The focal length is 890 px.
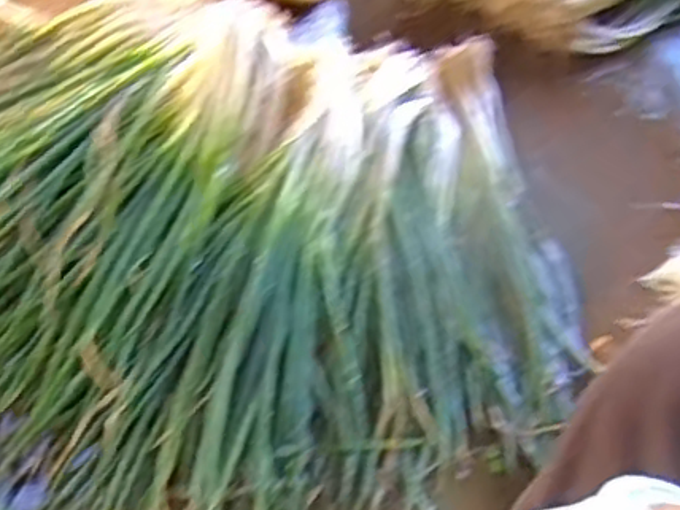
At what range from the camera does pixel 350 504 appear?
727 millimetres

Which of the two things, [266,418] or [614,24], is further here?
[614,24]

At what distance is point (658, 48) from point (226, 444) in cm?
72.7

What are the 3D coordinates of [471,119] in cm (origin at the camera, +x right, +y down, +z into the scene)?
(13.8, -14.3, 95.8)

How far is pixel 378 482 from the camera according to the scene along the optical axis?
735mm

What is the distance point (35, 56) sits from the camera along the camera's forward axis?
3.091 ft

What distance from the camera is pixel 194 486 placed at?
717 mm

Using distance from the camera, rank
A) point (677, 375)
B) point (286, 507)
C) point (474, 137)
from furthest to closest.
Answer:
point (474, 137) → point (286, 507) → point (677, 375)

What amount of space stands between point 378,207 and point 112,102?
10.53 inches

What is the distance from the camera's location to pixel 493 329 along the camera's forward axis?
83.5 cm

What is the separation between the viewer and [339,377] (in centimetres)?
77.1

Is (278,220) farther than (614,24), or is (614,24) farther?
(614,24)

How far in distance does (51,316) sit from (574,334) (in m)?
0.478

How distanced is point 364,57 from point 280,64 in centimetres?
13.7

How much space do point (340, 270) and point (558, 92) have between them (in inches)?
15.17

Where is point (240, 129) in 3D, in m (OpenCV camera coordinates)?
(-0.093, -0.114, 0.820)

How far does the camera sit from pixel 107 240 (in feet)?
2.528

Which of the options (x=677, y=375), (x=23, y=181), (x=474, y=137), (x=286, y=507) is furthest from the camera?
(x=474, y=137)

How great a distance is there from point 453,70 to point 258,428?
458mm

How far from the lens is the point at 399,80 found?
0.899 meters

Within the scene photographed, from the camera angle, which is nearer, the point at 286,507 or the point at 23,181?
the point at 286,507

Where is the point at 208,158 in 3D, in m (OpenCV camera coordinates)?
(-0.119, -0.086, 0.801)

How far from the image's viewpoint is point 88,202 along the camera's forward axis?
2.580 ft
